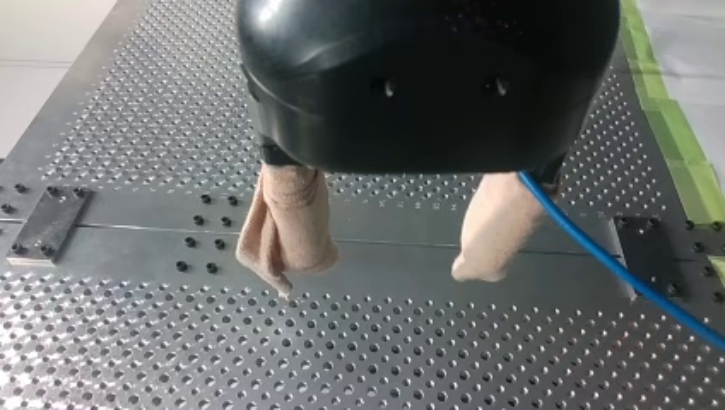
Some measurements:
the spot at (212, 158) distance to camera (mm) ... 623
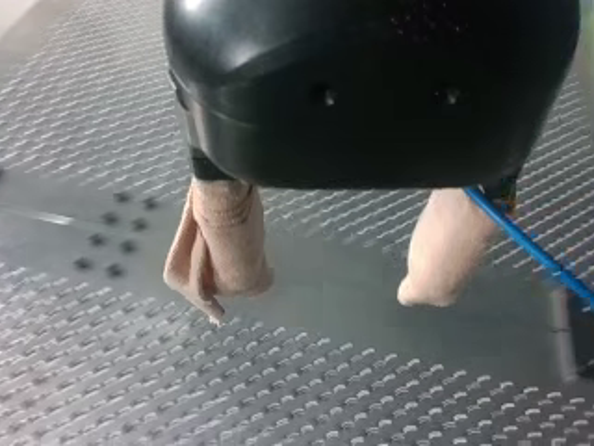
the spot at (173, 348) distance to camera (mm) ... 475
